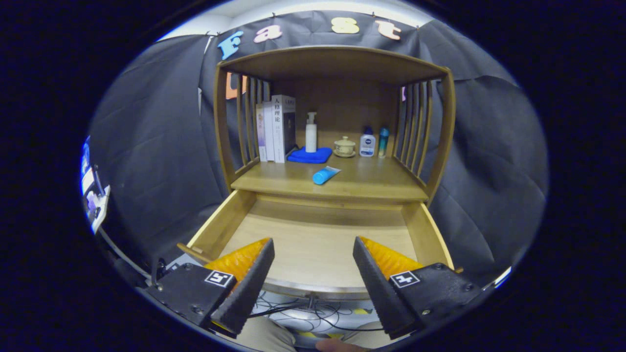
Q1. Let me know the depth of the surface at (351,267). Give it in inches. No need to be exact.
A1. 11 in

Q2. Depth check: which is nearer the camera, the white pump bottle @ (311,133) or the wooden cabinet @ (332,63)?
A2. the wooden cabinet

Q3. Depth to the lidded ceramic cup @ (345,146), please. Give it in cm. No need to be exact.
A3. 56 cm

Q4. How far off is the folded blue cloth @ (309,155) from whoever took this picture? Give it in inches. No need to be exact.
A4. 21 in

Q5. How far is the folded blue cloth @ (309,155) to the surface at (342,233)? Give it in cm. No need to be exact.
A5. 31 cm

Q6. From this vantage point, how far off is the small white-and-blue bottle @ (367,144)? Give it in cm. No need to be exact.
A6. 58 cm

